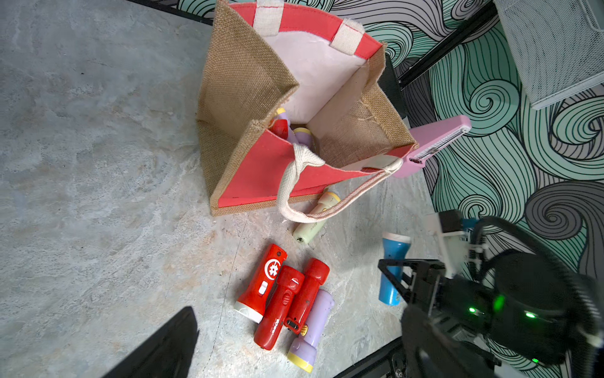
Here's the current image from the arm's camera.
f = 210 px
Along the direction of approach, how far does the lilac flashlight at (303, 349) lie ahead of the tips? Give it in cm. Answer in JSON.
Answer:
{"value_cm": 13.9}
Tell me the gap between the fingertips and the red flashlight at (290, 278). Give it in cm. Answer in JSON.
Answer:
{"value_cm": 28.4}
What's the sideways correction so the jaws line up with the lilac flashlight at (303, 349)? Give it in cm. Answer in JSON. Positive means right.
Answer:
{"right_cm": 0.9}
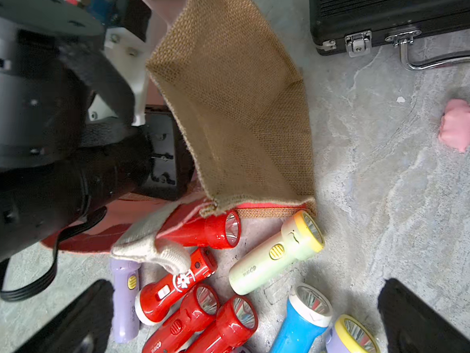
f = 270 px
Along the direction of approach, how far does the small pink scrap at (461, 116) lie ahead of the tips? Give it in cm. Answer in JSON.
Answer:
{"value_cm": 18.9}
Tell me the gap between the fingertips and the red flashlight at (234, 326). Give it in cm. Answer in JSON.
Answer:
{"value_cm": 26.5}
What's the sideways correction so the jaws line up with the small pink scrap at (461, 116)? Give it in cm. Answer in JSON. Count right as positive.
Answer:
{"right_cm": 21.9}
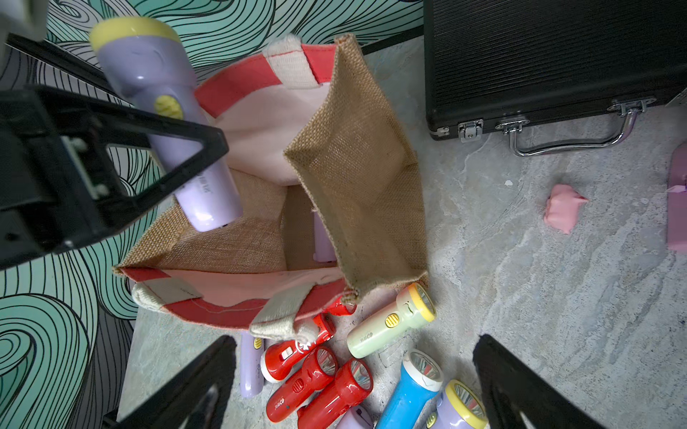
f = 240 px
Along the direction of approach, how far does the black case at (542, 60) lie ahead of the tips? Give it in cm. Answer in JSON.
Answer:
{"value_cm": 24.8}
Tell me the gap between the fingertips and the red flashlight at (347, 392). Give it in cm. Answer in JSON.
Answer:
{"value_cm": 26.8}
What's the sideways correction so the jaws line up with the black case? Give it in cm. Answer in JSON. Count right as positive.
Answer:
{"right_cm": 21.3}
